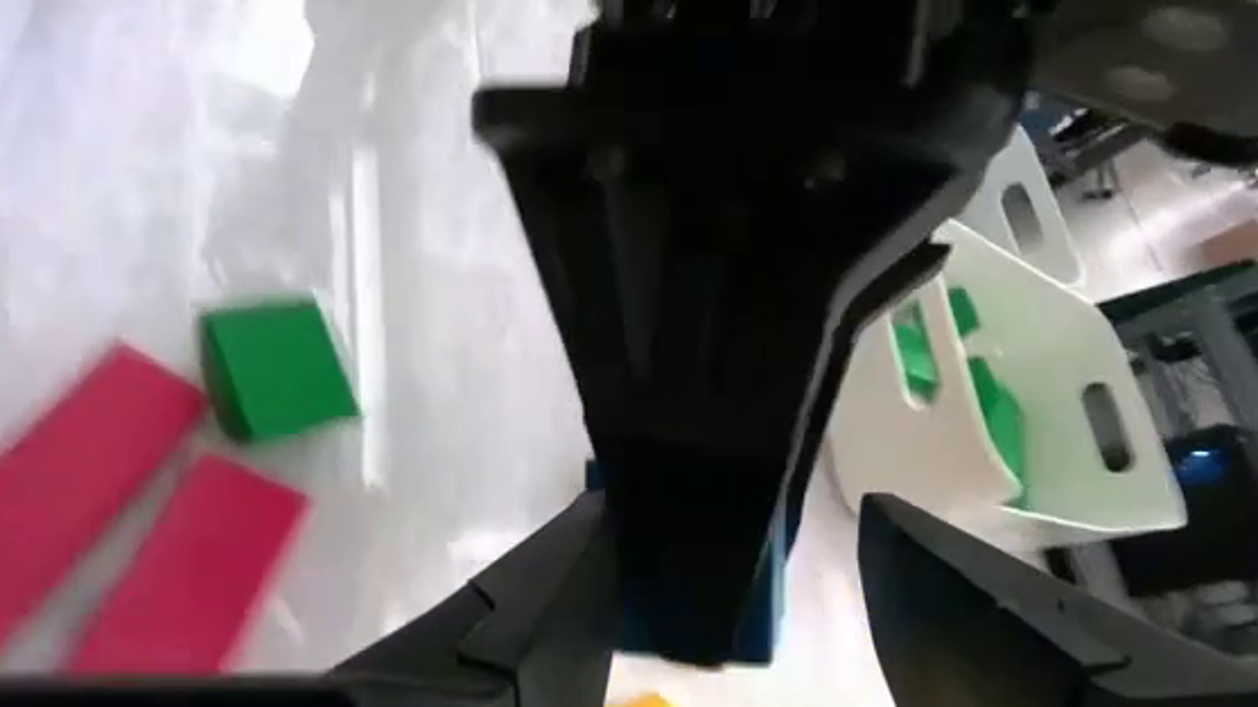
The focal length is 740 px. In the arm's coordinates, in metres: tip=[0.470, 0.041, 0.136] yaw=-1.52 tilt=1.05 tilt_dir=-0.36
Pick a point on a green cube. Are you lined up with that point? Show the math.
Green cube: at (276, 369)
Spot straight below the gripper: (728, 532)
Gap right in the image ~ -0.059 m
Gap up in the image ~ 0.069 m
Image right, in the arm's axes = (cos(yaw), sin(yaw)) = (cos(-1.52), sin(-1.52)) = (0.051, -0.999)
Image up, in the arm's axes = (-sin(yaw), cos(yaw)) = (0.999, 0.051)
Move = gap right * image right + gap up * image up = -0.059 * (0.051, -0.999) + 0.069 * (0.999, 0.051) = (0.066, 0.062) m
Target = tip + move = (0.470, 0.041) + (0.066, 0.062) = (0.536, 0.103) m
Length of the move = sqrt(0.066**2 + 0.062**2) = 0.091 m
Lined up (within 0.02 m)? 0.091 >= 0.02, so no
